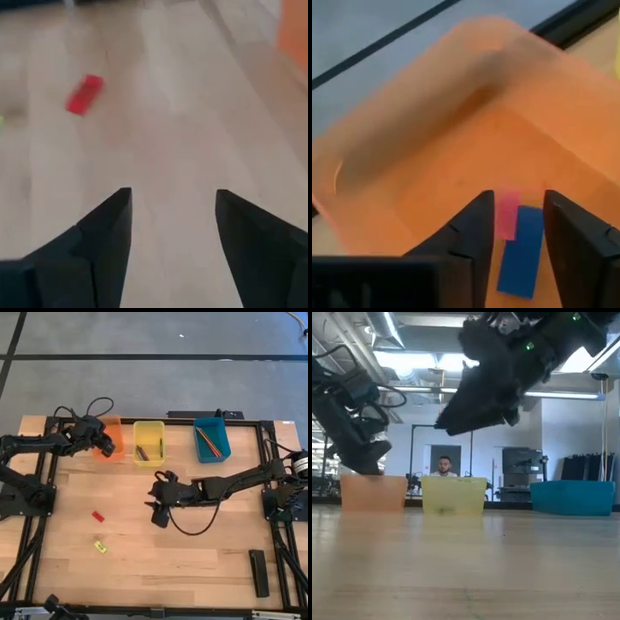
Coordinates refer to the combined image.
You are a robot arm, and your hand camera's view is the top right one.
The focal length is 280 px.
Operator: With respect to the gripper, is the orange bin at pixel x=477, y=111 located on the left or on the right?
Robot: left
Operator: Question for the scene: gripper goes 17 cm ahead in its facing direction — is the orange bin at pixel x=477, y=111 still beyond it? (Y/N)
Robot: N.
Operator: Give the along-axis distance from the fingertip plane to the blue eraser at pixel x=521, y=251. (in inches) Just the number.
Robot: 1.3
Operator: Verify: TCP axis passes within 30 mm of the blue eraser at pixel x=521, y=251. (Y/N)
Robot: N.
